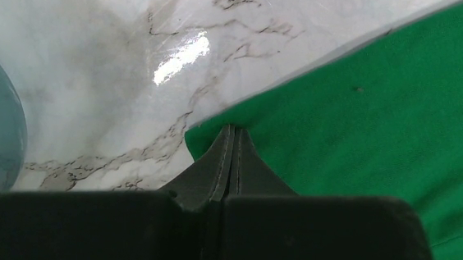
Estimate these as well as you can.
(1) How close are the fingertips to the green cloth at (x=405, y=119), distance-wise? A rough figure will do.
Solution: 0.08 m.
